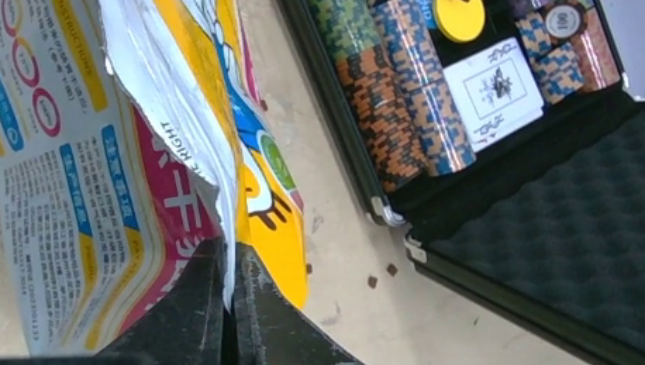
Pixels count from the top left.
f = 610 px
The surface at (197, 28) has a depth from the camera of 14.9cm.
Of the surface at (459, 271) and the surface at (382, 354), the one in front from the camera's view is the surface at (459, 271).
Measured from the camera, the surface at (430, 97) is 46.1cm away.
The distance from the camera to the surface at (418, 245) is 43.3cm.
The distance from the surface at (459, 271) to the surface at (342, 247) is 9.3cm.
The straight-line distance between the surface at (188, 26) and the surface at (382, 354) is 38.0cm.
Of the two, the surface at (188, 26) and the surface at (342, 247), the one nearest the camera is the surface at (188, 26).
